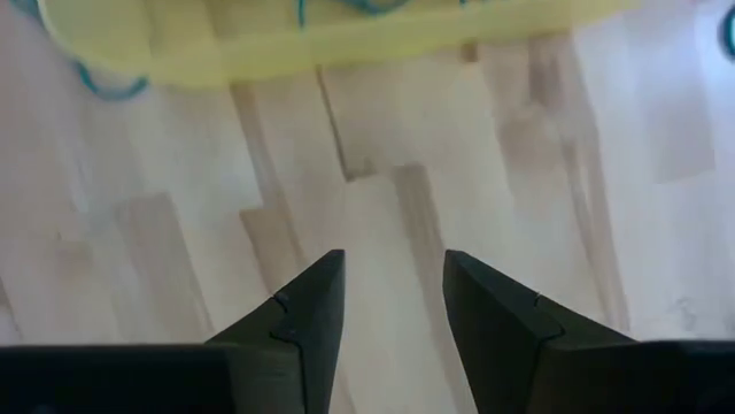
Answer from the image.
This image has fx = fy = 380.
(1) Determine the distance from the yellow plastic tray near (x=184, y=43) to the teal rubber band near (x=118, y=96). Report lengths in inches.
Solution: approximately 1.6 inches
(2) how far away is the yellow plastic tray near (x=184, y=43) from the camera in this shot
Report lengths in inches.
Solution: approximately 7.1 inches
